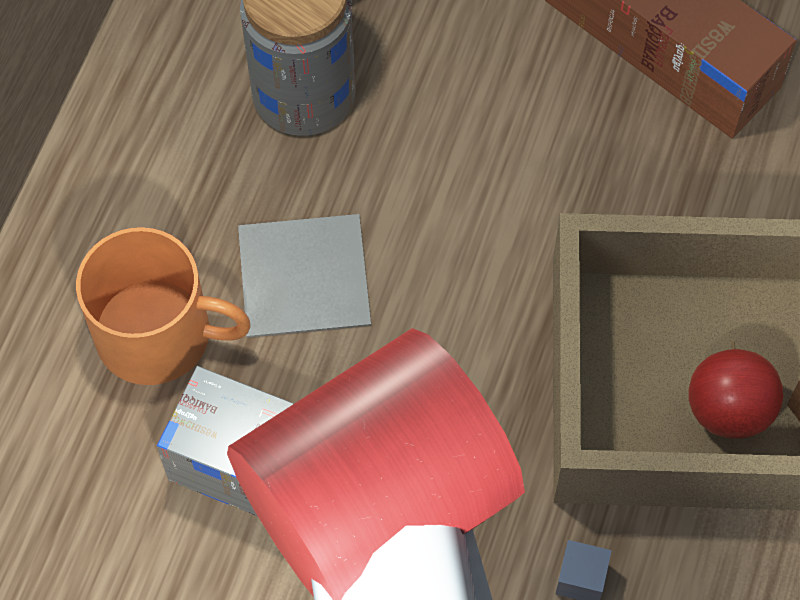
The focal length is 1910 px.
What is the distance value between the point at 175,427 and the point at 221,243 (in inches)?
7.77

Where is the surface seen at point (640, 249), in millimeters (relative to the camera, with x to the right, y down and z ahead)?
(180, -38, 1433)

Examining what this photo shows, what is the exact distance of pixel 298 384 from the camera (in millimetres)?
1438

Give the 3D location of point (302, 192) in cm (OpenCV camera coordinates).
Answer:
(-7.7, -8.5, 150.7)

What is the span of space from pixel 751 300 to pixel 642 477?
200mm

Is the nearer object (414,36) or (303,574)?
(303,574)

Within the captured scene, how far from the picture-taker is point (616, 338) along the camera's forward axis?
1450 mm

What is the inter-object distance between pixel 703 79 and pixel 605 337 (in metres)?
0.220

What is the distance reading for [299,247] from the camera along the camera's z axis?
1483 mm

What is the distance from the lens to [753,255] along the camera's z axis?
1436mm

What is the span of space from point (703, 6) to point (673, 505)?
15.50 inches

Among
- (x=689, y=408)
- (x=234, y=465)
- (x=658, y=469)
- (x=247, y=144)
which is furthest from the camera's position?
(x=247, y=144)

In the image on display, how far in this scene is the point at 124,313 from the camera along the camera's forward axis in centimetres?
145.9

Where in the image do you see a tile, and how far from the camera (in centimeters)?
(304, 275), 147.3 centimeters

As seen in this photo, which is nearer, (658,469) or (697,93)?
(658,469)

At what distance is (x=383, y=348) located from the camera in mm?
902

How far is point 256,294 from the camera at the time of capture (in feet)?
4.810

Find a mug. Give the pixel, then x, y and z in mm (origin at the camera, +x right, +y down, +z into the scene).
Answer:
(147, 299), at (-194, 0, 1464)

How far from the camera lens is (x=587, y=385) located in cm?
143.4
